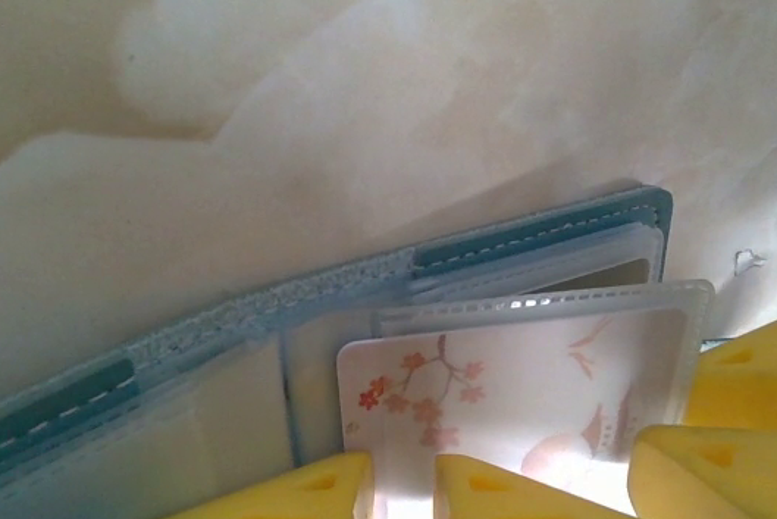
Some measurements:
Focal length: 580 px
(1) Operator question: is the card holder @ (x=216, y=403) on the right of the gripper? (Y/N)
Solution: N.
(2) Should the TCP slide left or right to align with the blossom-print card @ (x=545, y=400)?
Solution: Right.
